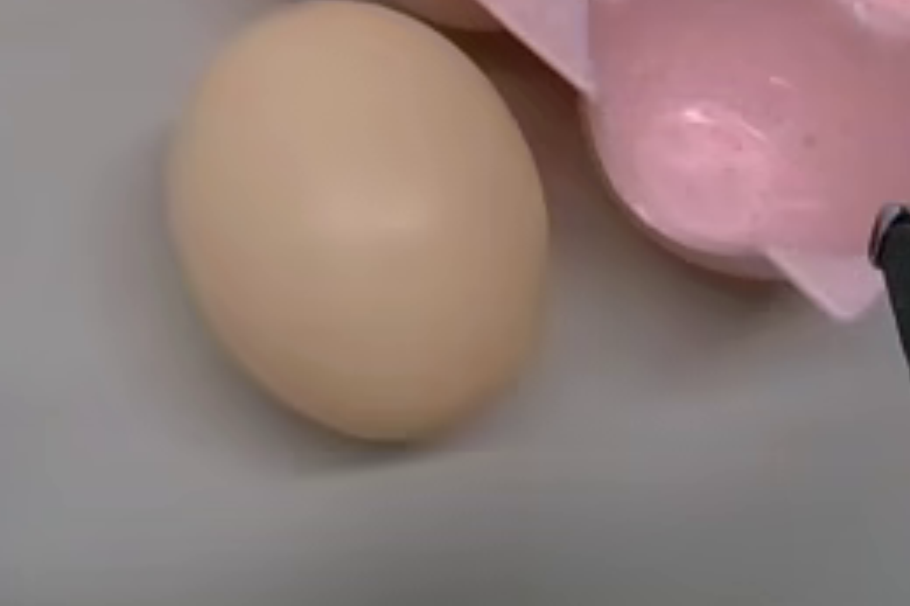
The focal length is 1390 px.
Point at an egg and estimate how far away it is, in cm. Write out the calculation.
Location: (358, 232)
Edge pixels: (259, 21), (459, 422)
Apparent size = sqrt((459 - 259)^2 + (422 - 21)^2) = 448 px
Physical size: about 4.5 cm
Depth = focal length * physical size / apparent size = 1390 * 4.5 / 448 = 14.0 cm
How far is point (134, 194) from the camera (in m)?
0.163
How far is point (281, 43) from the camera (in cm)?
14.1
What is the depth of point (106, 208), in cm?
16.1
